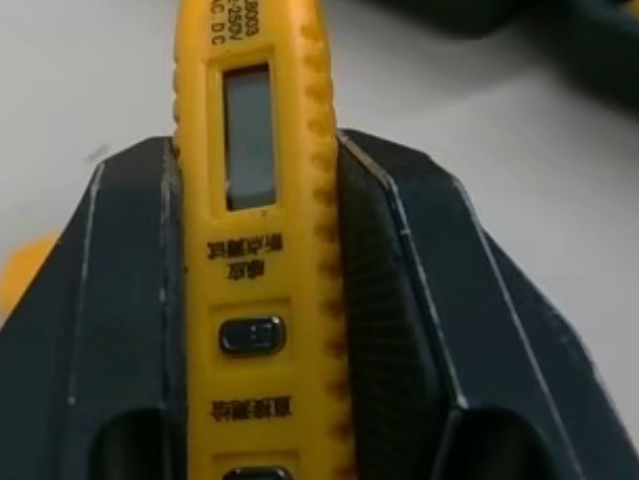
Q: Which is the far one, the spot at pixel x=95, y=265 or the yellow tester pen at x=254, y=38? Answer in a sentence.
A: The yellow tester pen at x=254, y=38 sits farther back.
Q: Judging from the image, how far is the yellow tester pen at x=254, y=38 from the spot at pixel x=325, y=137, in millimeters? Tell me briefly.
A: About 14 millimetres, straight-line.
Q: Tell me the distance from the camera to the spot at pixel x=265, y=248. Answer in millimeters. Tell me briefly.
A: Around 78 millimetres.
